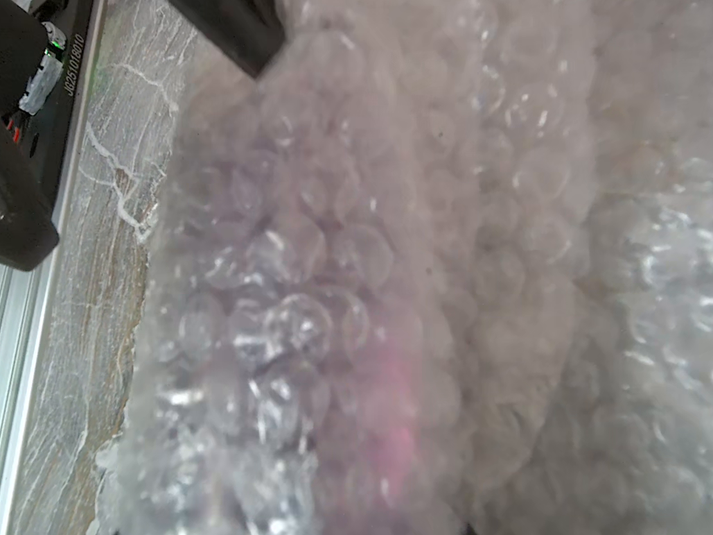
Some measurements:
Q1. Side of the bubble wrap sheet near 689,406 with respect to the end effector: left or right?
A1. right

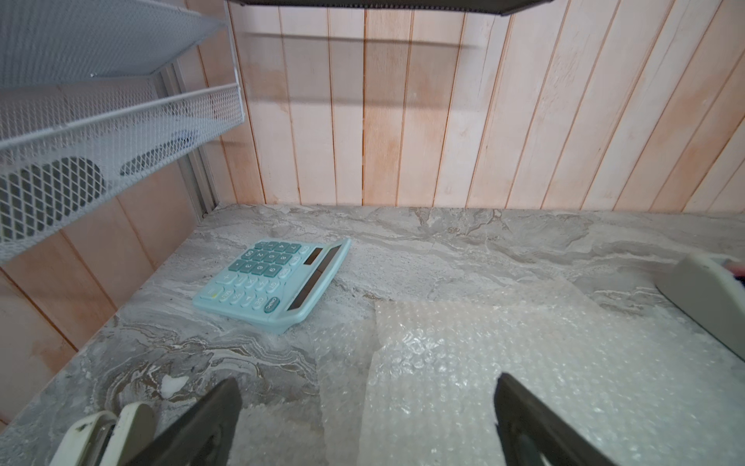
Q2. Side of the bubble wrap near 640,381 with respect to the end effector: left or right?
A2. right

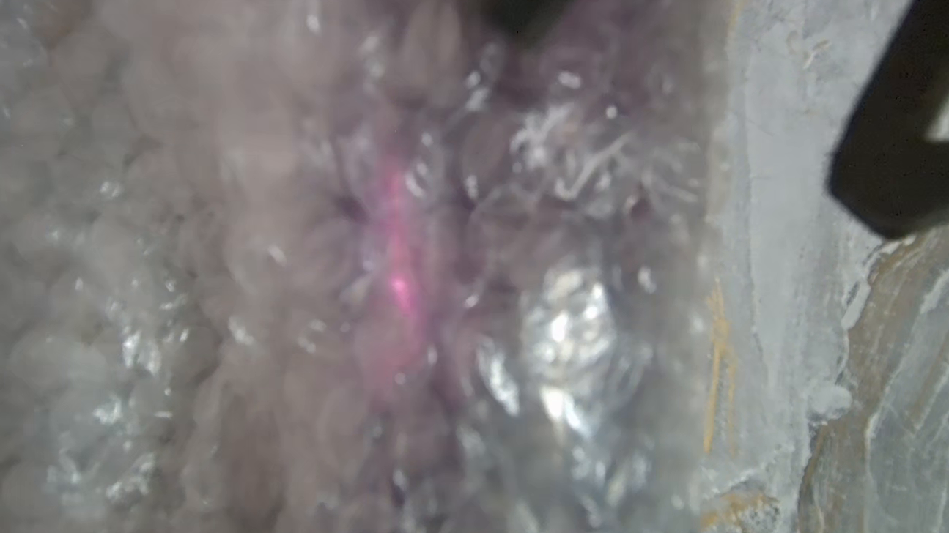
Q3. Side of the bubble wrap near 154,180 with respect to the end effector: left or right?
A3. left

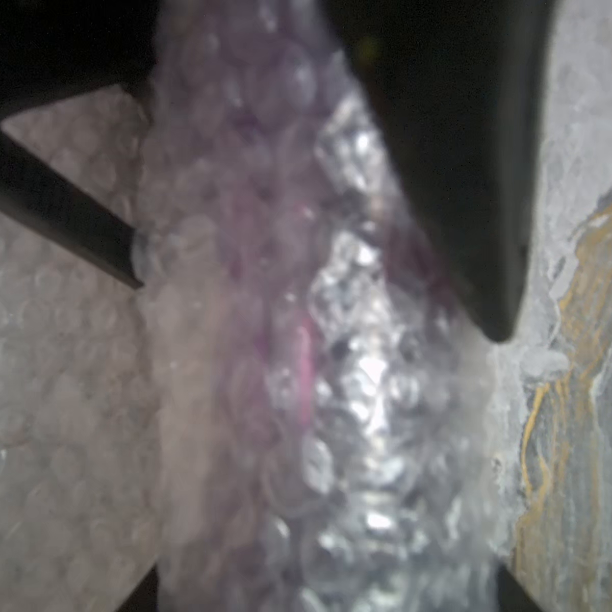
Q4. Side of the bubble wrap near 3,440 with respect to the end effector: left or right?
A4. left

